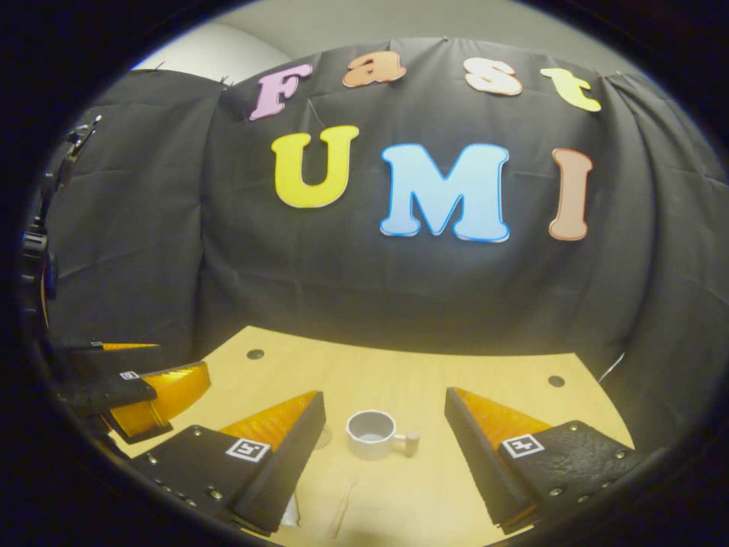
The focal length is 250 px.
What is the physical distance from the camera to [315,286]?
838mm

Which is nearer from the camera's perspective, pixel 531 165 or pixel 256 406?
pixel 256 406

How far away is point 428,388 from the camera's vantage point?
52.1cm

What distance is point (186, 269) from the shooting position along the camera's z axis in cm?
88.3

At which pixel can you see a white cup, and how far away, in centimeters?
(372, 435), 35.9 centimeters

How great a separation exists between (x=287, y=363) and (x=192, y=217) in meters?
0.833

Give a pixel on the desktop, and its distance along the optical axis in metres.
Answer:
[392, 372], 0.593 metres

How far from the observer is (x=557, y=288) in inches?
22.97

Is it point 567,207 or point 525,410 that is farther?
point 567,207

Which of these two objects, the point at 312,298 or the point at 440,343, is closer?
the point at 440,343

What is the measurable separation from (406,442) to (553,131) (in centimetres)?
98.3

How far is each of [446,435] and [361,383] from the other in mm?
257

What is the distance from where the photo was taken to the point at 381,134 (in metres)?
0.649

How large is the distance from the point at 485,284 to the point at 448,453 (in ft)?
1.735

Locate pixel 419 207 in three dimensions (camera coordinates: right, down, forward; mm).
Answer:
(156, -217, 670)

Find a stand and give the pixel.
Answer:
(36, 243)

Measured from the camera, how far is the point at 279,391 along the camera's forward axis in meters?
0.498

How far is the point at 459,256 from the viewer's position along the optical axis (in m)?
0.665

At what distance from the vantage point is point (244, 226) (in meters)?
0.867

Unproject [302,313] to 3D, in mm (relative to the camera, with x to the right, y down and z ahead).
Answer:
(-234, 168, 884)

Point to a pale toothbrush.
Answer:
[341, 513]
